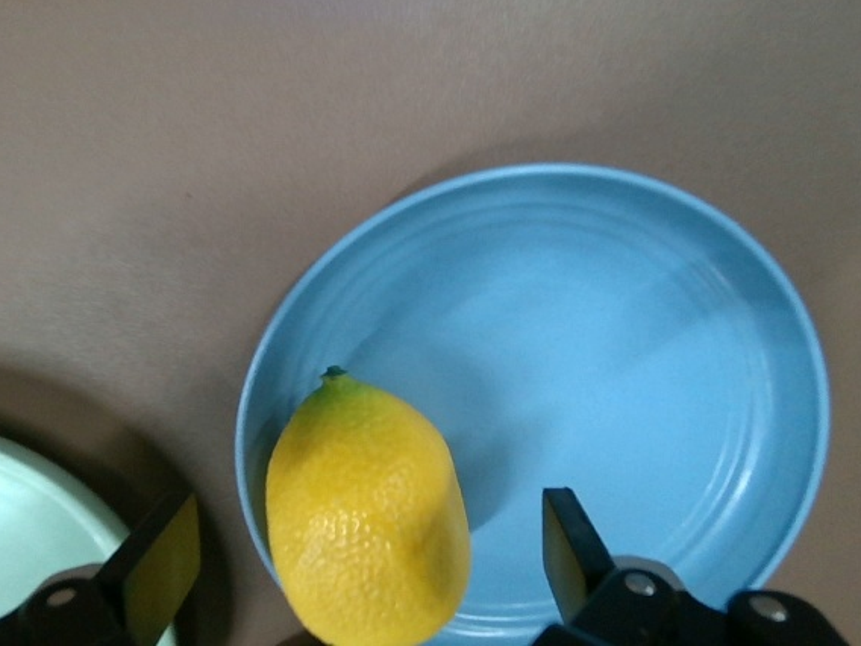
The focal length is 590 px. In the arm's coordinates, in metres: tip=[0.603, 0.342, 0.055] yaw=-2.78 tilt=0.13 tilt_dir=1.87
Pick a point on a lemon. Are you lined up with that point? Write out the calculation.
Lemon: at (370, 519)
Going straight down, the gripper lands at: (371, 498)
Gap right in the picture: about 0.000 m
Gap up in the picture: about -0.002 m
Picture right, in the arm's axes = (cos(yaw), sin(yaw)) = (cos(-2.78), sin(-2.78)) = (-0.935, -0.354)
Picture up, in the arm's axes = (-sin(yaw), cos(yaw)) = (0.354, -0.935)
Move = gap right * picture right + gap up * picture up = 0.000 * (-0.935, -0.354) + (-0.002) * (0.354, -0.935) = (-0.001, 0.002) m
New position = tip + move = (0.603, 0.342) + (-0.001, 0.002) = (0.602, 0.344) m
Distance to move = sqrt((-0.001)^2 + 0.002^2) = 0.002 m
Lined up (within 0.02 m)? 0.002 < 0.02, so yes
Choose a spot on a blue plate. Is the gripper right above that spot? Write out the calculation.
Blue plate: at (619, 358)
Going straight down, the gripper lands at: (371, 498)
Gap right in the picture: about 0.083 m
Gap up in the picture: about 0.023 m
Picture right, in the arm's axes = (cos(yaw), sin(yaw)) = (cos(-2.78), sin(-2.78)) = (-0.935, -0.354)
Picture up, in the arm's axes = (-sin(yaw), cos(yaw)) = (0.354, -0.935)
Move = gap right * picture right + gap up * picture up = 0.083 * (-0.935, -0.354) + 0.023 * (0.354, -0.935) = (-0.069, -0.051) m
New position = tip + move = (0.603, 0.342) + (-0.069, -0.051) = (0.534, 0.291) m
Distance to move = sqrt((-0.069)^2 + (-0.051)^2) = 0.086 m
Lined up (within 0.02 m)? 0.086 >= 0.02, so no
